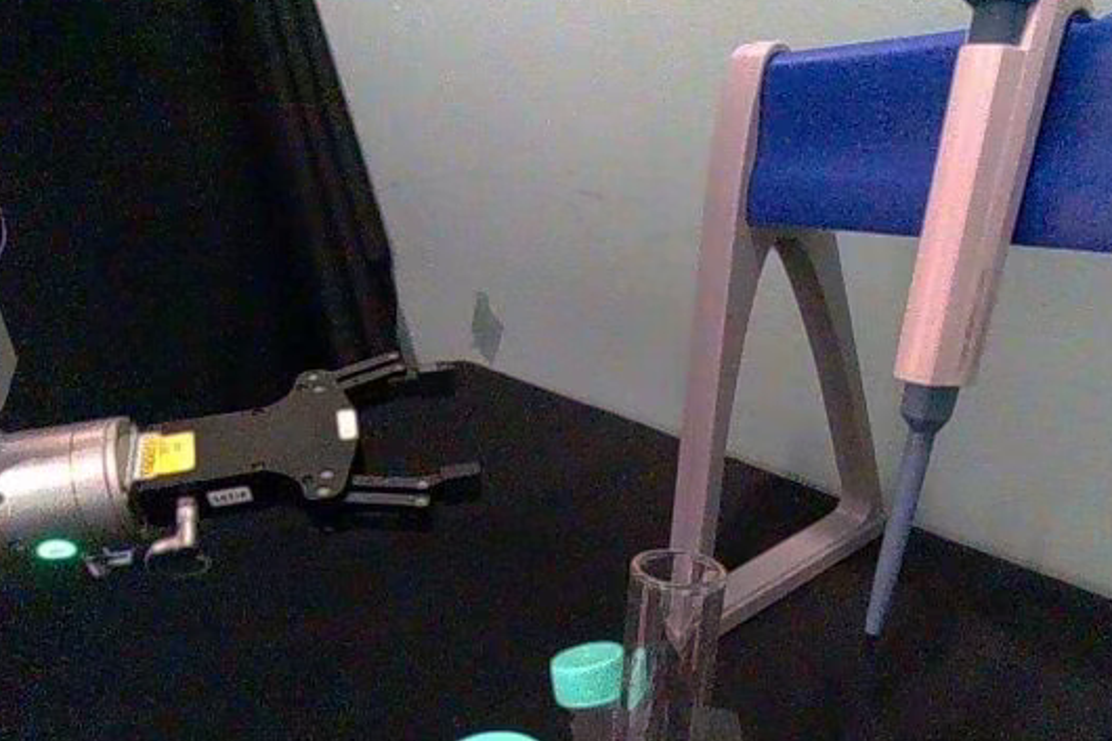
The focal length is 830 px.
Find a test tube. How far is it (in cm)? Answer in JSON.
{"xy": [649, 712], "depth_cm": 14.0}
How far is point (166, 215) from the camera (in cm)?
86.6
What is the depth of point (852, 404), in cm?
44.7
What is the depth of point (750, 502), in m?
0.55
